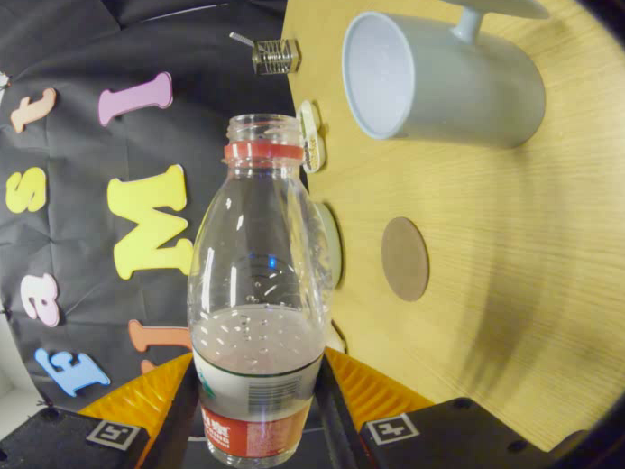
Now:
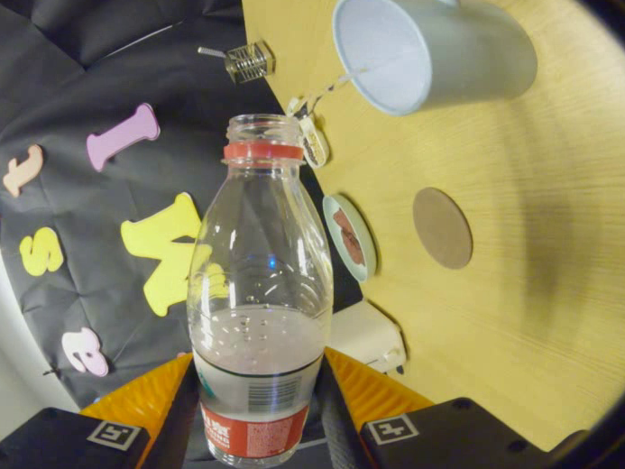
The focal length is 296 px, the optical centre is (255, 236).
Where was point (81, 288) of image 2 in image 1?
[55, 234]
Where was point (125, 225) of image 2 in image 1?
[114, 183]
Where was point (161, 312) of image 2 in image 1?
[125, 275]
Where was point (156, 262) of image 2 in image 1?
[133, 224]
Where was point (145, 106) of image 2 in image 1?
[165, 75]
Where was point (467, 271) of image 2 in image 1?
[416, 306]
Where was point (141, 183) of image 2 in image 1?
[140, 146]
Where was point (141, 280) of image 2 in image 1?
[113, 239]
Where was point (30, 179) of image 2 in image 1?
[36, 118]
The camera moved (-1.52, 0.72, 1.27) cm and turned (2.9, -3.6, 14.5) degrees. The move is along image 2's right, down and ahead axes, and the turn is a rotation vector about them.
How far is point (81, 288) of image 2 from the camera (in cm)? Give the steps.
In image 1: (55, 234)
Lens distortion: too large to triangulate
Depth by eye ≈ 93.1 cm
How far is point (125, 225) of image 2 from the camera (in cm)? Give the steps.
In image 1: (114, 183)
Lens distortion: too large to triangulate
Depth by eye ≈ 90.0 cm
